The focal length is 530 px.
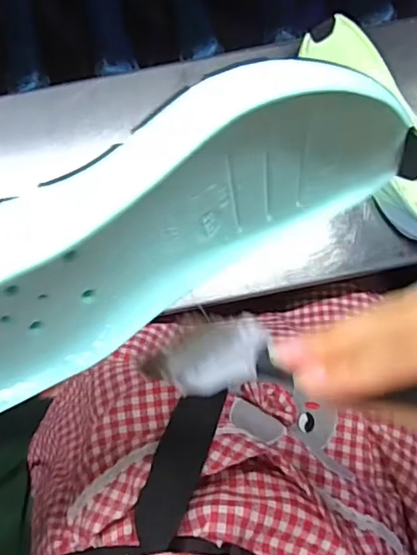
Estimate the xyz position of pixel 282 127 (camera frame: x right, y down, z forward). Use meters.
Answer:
(0.029, -0.060, 0.211)

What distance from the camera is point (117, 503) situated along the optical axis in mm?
349

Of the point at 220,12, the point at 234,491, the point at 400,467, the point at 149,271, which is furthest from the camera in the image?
the point at 220,12

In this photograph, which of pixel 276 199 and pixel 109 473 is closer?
pixel 276 199

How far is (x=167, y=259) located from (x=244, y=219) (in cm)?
4.3

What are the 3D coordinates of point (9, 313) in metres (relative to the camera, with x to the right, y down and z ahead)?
(-0.074, 0.013, 0.189)

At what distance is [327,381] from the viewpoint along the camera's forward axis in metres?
0.19

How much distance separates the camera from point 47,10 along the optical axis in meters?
0.61

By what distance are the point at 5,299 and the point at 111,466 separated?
22.6 cm

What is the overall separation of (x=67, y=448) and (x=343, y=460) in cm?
23.6

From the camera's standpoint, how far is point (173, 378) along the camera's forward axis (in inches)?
8.91

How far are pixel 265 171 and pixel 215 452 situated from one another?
0.665 feet

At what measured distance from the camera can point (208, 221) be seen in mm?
229

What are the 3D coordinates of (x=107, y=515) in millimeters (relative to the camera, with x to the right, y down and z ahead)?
(-66, 156, 345)

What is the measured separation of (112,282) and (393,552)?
28.9 centimetres

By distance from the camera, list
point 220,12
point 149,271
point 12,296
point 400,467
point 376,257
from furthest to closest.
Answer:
1. point 220,12
2. point 376,257
3. point 400,467
4. point 149,271
5. point 12,296

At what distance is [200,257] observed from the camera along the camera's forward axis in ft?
0.78

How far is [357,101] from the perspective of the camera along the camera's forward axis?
0.697ft

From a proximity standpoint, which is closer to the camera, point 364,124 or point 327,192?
point 364,124

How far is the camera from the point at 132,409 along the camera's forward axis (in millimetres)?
404

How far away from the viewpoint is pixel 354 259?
0.51 meters

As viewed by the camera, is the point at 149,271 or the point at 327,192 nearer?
the point at 149,271

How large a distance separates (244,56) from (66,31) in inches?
9.70
